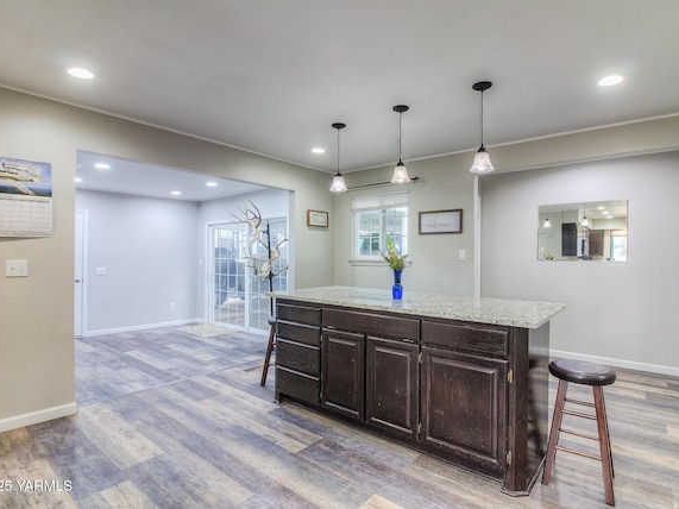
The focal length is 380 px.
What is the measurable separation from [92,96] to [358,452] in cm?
330

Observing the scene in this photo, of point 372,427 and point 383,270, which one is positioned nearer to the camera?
point 372,427

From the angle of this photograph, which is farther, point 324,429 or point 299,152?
point 299,152

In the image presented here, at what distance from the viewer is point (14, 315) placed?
2.89 metres

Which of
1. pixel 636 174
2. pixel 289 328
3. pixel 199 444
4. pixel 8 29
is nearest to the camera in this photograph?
pixel 8 29

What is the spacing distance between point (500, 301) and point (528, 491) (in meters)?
1.22

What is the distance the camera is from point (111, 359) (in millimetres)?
4880

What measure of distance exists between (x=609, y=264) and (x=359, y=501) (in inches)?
152

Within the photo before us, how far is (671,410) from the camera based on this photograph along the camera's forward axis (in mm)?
3076

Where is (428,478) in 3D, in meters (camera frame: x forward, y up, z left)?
(2.19, -1.29, -0.52)

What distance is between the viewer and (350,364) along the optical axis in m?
2.79

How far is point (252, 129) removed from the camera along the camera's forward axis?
3745 mm

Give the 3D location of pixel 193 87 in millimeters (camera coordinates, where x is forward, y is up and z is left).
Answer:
(2832, 1231, 1075)

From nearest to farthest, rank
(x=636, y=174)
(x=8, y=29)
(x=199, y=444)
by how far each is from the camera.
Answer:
(x=8, y=29), (x=199, y=444), (x=636, y=174)

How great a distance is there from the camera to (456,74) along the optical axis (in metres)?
2.58

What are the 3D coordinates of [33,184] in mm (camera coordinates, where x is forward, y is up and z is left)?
(2950, 529, 2320)

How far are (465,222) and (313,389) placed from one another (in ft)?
8.63

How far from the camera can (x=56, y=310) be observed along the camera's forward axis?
3087 mm

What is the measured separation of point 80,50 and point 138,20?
0.59 metres

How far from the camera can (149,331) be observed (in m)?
6.78

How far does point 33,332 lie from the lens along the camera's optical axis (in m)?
2.98

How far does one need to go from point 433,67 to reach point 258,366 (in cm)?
358

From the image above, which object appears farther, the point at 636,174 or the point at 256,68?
the point at 636,174
